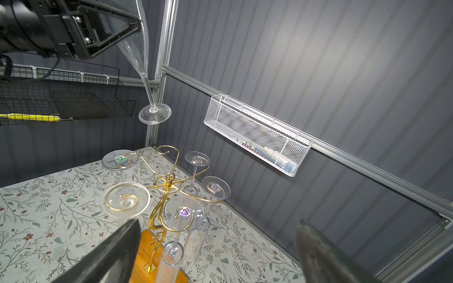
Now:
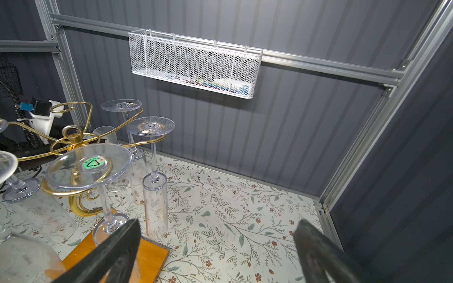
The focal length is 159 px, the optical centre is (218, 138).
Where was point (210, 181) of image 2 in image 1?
[235, 228]
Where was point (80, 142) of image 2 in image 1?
[171, 183]
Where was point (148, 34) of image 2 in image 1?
[223, 97]
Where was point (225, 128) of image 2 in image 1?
[262, 186]
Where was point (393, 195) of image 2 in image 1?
out of view
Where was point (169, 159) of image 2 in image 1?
hidden
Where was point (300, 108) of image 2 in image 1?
[340, 198]
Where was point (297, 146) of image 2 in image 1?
[330, 232]
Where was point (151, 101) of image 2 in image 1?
[207, 141]
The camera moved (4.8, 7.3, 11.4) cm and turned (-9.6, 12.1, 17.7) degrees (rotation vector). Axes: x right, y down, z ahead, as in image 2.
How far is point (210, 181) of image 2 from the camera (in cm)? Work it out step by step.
Same point in image 1: (235, 228)
Lens distortion: small, but non-square pixels can throw off triangulation
Estimated depth ≈ 64.9 cm
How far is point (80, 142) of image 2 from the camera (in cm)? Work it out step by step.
Same point in image 1: (171, 183)
Lens distortion: small
Corrected for the turn = (171, 183) rotated by (9.6, -12.1, -17.7) degrees = (148, 176)
Disparity in x = 148 - 80 = 68 px
Pixels from centre = 148 - 218 = -70 px
Depth = (focal length · move right - pixels from centre · move ahead) / disparity = (159 · 4.8 - (-70) · 11.4) / 68 = (763.2 - (-798)) / 68 = 1561.2 / 68 = 23.0 cm
